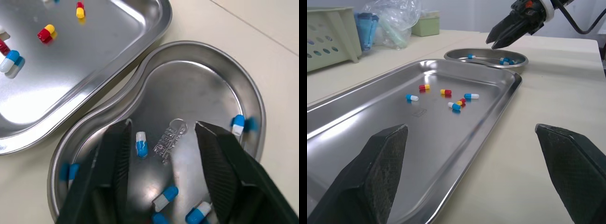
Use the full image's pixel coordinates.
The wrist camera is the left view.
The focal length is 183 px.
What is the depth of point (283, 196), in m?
0.061
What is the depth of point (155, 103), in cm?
16.2
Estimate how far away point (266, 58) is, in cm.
20.2
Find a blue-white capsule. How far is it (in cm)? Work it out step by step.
Pixel: (141, 143)
Opposite edges: (142, 132), (142, 157)
Size in the image = 157 - 132 = 25 px
Actual size ≈ 2.1 cm
Distance from the camera = focal length · actual size / size in the image = 183 · 2.1 / 25 = 15.4 cm
